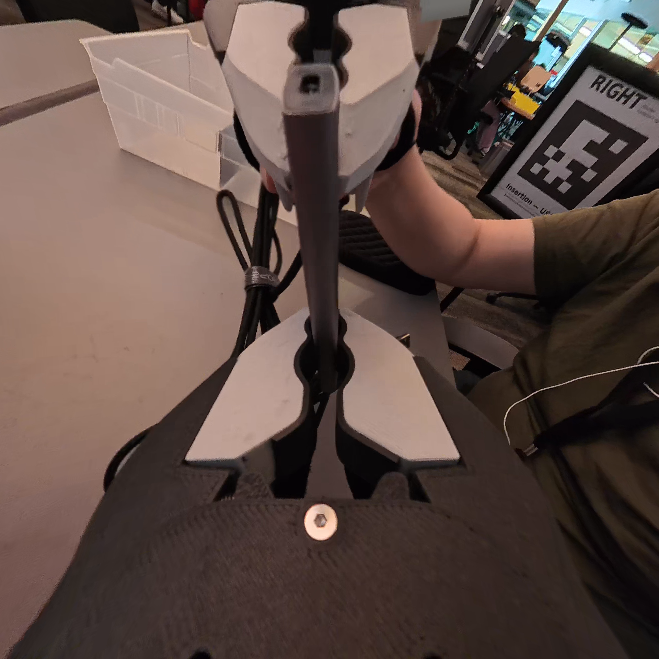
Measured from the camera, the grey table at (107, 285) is 24.8 cm away.
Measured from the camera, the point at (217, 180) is 36.8 cm away.
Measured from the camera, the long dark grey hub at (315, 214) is 6.0 cm away.
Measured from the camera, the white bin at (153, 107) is 31.1 cm away.
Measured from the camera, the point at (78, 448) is 17.7 cm away.
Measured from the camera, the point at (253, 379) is 8.6 cm away.
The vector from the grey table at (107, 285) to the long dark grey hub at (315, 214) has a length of 27.2 cm.
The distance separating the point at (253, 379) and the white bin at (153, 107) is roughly 38.9 cm.
